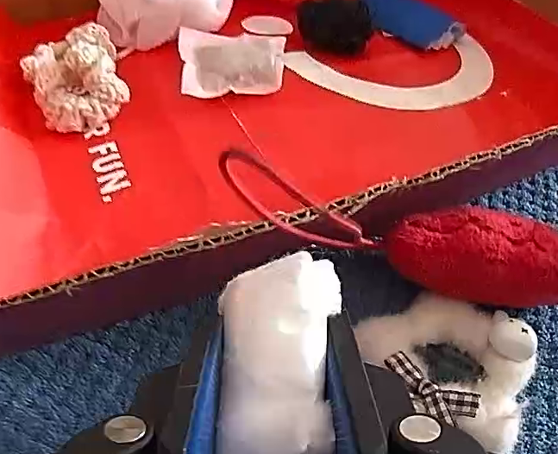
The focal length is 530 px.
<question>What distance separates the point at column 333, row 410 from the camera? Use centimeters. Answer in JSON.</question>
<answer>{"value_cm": 9.7}</answer>
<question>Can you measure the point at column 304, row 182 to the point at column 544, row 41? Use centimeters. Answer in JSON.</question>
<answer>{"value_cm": 19.9}</answer>
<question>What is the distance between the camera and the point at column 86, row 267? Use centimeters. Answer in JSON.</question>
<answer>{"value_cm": 17.6}</answer>
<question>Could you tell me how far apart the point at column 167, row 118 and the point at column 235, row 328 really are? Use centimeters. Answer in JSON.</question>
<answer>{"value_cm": 15.1}</answer>
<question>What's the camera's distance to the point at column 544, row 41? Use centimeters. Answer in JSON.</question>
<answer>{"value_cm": 28.8}</answer>
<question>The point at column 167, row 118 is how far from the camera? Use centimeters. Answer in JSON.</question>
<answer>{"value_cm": 23.9}</answer>
